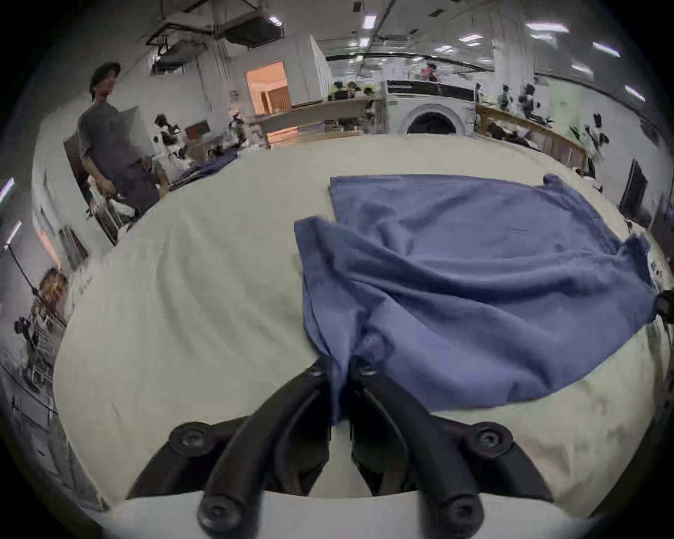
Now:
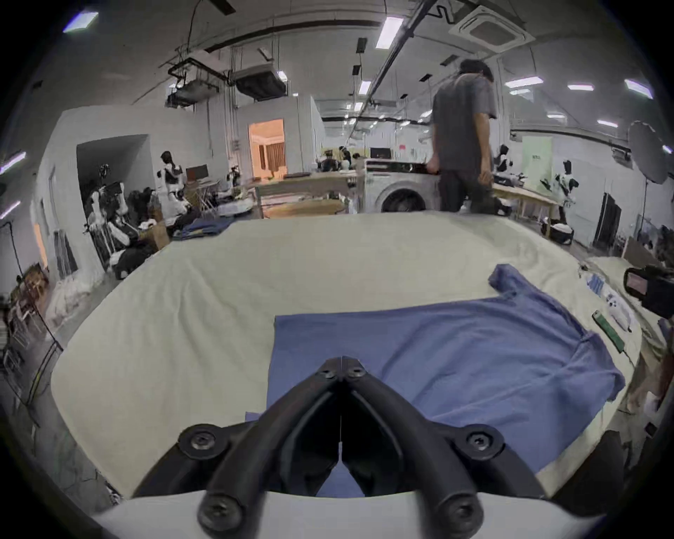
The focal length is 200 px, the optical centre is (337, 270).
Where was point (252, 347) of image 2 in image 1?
[254, 300]
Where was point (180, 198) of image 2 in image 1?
[182, 157]
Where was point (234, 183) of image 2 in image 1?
[238, 131]
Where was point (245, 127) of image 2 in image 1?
[241, 75]
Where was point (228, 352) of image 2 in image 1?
[217, 312]
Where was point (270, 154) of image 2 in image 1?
[273, 100]
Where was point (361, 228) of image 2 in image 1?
[391, 145]
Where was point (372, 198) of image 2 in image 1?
[396, 123]
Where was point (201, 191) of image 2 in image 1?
[204, 147]
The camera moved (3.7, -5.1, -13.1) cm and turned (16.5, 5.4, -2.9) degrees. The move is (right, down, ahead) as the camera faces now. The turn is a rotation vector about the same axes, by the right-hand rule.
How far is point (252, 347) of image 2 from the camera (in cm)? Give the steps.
Match in image 1: (254, 300)
Lens distortion: too large to triangulate
Depth by eye ~ 28.5 cm
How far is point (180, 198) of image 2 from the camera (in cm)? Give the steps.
Match in image 1: (182, 157)
Lens distortion: too large to triangulate
Depth by eye ~ 261.8 cm
